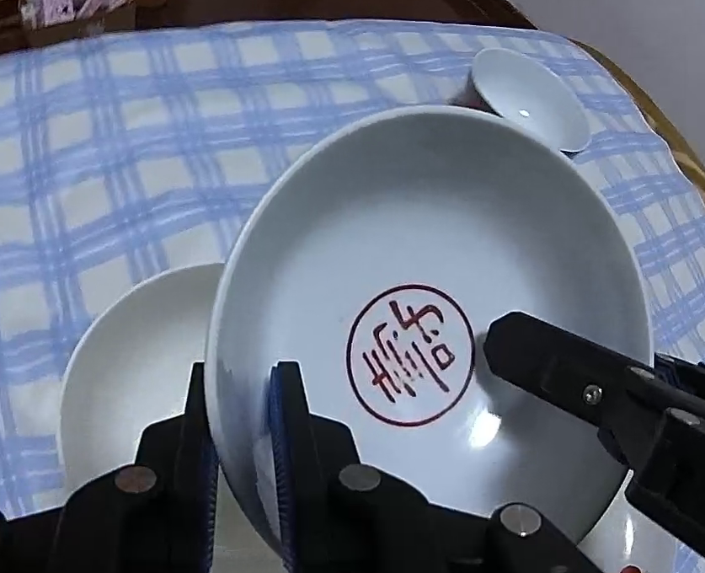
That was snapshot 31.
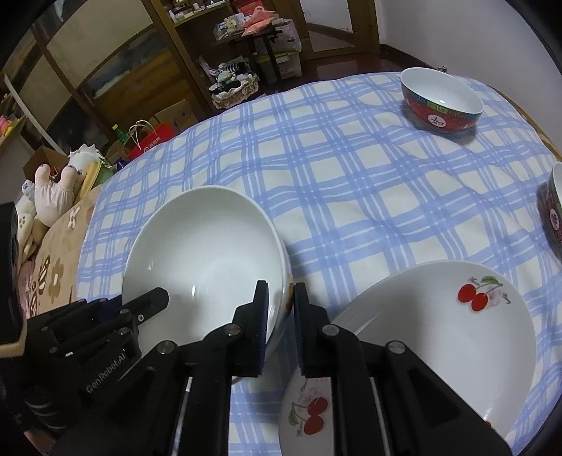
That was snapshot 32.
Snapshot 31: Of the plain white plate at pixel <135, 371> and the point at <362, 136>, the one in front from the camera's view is the point at <362, 136>.
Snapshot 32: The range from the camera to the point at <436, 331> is 11 centimetres.
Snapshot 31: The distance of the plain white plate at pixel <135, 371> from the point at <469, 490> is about 14 centimetres.
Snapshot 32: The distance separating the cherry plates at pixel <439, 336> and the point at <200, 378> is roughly 15 centimetres.
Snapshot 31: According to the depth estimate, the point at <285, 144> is 34 centimetres from the camera.
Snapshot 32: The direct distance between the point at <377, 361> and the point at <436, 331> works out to 9 centimetres.
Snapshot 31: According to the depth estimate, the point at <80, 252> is 26 centimetres from the camera.
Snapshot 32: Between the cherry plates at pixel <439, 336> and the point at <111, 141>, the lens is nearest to the cherry plates at pixel <439, 336>.
